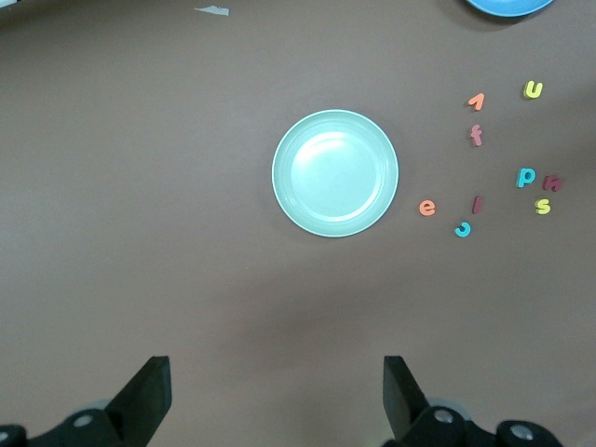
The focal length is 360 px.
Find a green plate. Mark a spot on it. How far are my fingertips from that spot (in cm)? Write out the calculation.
Where the fingertips would meet: pixel (278, 364), depth: about 16.4 cm
Green plate: pixel (336, 171), depth: about 58.1 cm
Ahead = object depth - fingertip depth = 58.1 - 16.4 = 41.7 cm
Right of the fingertips: about 6.8 cm
Down from the fingertips: about -15.2 cm
Straight-line distance = sqrt(ahead^2 + right^2 + down^2) = sqrt(41.7^2 + 6.8^2 + (-15.2)^2) = 44.9 cm
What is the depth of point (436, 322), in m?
0.62
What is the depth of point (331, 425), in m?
0.65
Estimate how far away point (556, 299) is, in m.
0.61
